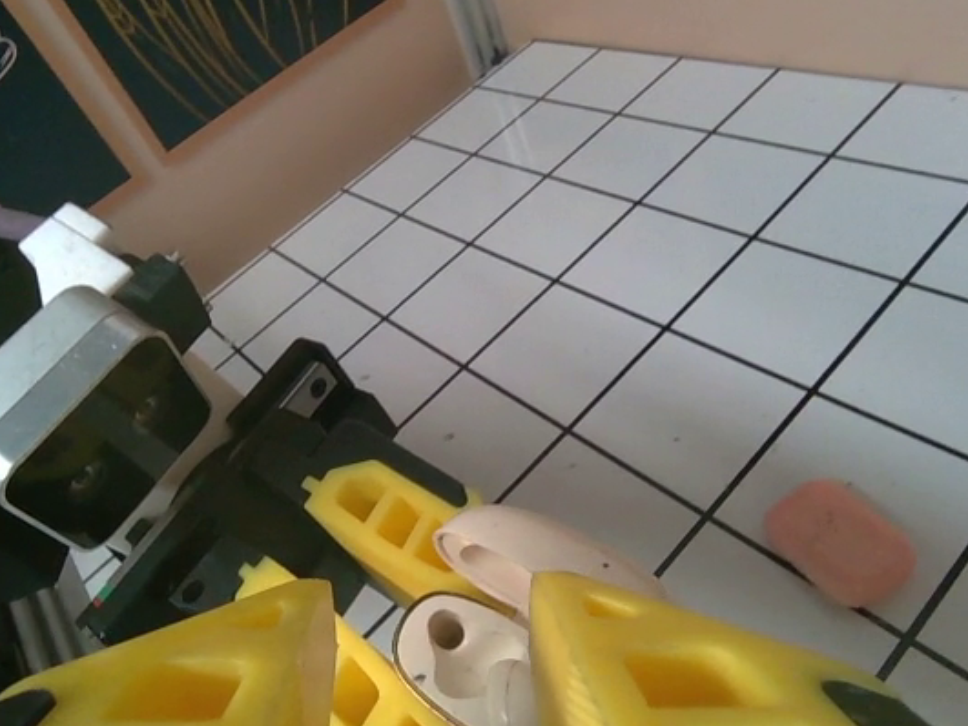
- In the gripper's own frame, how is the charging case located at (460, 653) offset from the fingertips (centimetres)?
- right 0.7 centimetres, then down 4.4 centimetres, then forward 3.1 centimetres
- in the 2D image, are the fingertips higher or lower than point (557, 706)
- higher
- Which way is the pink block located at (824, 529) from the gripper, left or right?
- right
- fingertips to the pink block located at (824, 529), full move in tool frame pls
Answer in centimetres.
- right 19.1 centimetres, then down 15.5 centimetres, then forward 19.6 centimetres
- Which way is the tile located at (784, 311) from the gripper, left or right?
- right
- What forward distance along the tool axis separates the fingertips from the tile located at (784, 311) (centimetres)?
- 34.9 centimetres
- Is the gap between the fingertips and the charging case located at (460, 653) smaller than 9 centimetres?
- yes
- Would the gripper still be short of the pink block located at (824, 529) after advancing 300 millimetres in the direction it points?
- no
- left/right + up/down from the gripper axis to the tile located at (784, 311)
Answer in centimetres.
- right 23.2 centimetres, then down 11.0 centimetres
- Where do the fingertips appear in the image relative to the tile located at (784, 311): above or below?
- below
